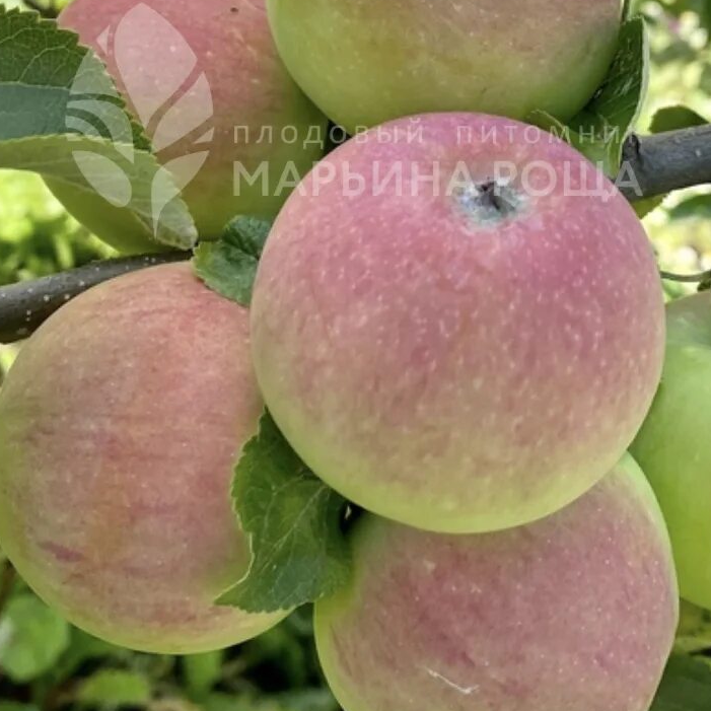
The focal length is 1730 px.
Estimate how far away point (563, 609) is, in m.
0.33
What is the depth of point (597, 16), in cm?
35.4
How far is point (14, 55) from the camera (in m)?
0.33
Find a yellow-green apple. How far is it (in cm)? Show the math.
Pixel: (456, 325)
Edge pixels: (378, 133), (541, 515)
Size in pixels = √((541 − 378)² + (515 − 133)²) = 415 px
Physical size ≈ 7.3 cm
Depth = focal length × physical size ÷ size in pixels = 1730 × 7.3 ÷ 415 = 30.4 cm
